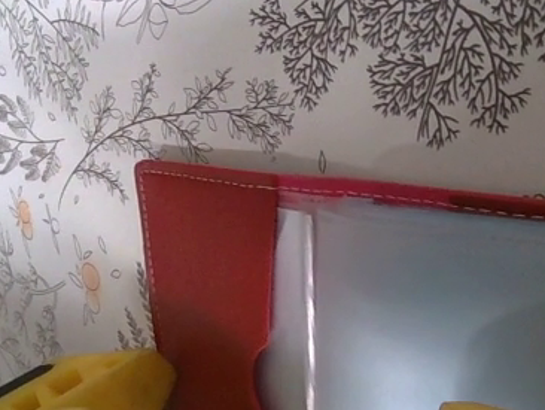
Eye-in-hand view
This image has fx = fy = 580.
- depth order pixel [450, 54] vs pixel [99, 45] - farther: pixel [99, 45]
- pixel [402, 388] depth: 11.8 centimetres
- pixel [402, 388]–pixel [66, 348] distance: 17.3 centimetres
